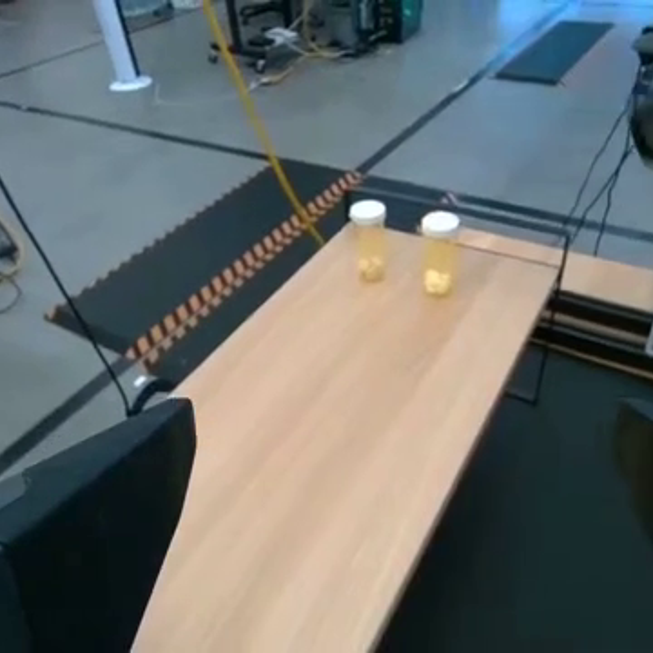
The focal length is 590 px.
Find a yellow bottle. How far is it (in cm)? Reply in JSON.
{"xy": [439, 224], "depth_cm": 43.5}
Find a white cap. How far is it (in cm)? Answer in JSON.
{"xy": [367, 211], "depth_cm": 44.8}
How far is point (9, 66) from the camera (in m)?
4.646
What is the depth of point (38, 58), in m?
4.748
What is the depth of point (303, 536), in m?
0.308
